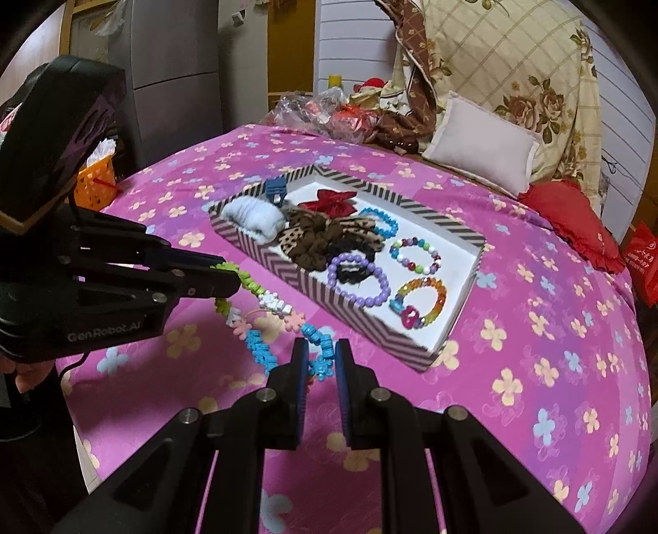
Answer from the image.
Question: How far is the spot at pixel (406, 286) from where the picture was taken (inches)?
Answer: 10.6 in

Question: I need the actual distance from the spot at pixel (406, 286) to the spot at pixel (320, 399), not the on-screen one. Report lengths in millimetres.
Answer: 156 mm

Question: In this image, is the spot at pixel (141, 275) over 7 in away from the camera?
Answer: no

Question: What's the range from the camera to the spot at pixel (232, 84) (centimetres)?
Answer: 130.2 cm

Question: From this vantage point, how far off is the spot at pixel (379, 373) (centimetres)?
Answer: 20.3 cm

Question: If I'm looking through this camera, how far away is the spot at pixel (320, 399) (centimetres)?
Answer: 18.6 cm

